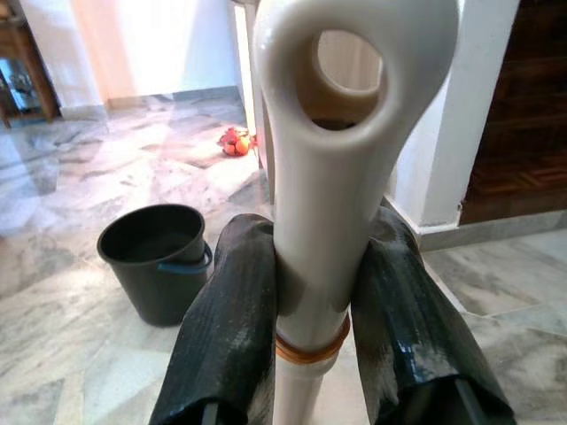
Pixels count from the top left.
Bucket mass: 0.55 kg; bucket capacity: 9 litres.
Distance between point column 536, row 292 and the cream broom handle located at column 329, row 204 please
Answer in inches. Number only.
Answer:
49.3
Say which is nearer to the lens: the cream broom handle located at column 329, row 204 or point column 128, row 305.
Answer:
cream broom handle located at column 329, row 204
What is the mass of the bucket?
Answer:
The bucket has a mass of 0.55 kg.
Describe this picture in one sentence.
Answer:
A gripper with dark, shiny fingers holds a pale pole with a hole in its end, above a marble-look floor with a dark bucket on the left and a small red and orange object further back.
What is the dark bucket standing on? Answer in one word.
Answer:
Floor
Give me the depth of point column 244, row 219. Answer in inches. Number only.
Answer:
3.6
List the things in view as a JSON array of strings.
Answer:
["pale pole with a hole in its end", "dark gripper fingers", "dark bucket", "red and orange object", "marble-look floor", "white walls", "brown wooden panel", "wooden furniture"]
